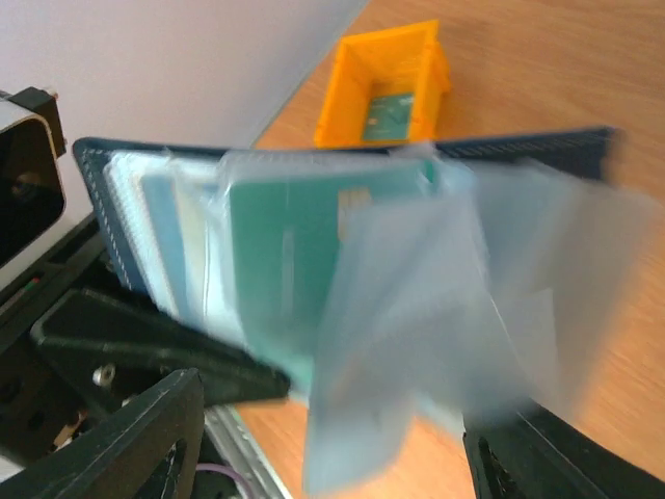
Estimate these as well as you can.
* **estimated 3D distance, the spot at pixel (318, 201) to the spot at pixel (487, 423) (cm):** 5.9
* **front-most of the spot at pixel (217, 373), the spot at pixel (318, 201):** spot at pixel (318, 201)
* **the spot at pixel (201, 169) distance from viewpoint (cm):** 9.2
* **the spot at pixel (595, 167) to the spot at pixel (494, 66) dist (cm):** 43.9
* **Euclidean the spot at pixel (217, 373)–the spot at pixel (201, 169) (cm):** 6.9
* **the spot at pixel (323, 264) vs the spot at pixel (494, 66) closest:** spot at pixel (323, 264)
